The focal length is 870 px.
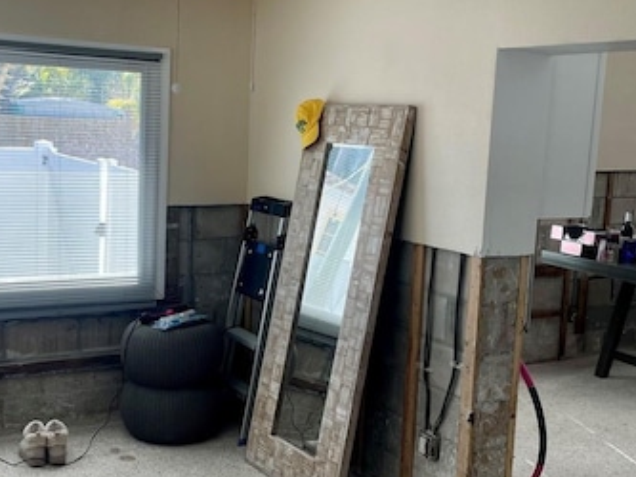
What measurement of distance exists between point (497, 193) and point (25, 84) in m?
2.54

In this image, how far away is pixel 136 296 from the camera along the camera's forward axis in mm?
5041

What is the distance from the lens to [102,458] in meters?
4.45

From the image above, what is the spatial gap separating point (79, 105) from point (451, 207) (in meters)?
2.19

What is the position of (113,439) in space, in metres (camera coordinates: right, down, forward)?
(-1.12, 1.10, 4.72)

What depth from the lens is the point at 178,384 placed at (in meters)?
4.63

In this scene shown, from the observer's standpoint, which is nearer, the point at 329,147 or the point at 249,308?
the point at 329,147

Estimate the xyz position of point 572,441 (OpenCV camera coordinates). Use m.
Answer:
(1.47, 1.18, 5.10)

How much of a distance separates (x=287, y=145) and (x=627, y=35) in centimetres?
225

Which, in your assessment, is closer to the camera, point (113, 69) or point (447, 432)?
point (447, 432)

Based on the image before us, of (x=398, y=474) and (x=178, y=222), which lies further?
(x=178, y=222)

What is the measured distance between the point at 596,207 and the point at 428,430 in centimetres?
360

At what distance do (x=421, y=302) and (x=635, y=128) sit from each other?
151 inches

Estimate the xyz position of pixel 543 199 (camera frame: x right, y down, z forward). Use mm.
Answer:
(954, -165, 3754)

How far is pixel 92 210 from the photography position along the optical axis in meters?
4.86

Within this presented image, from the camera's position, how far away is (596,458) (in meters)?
4.85

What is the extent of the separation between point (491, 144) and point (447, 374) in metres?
1.02

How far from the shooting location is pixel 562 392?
6083 millimetres

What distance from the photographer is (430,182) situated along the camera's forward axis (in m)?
3.86

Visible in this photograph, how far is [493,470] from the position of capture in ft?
12.4

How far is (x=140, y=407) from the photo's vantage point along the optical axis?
464cm
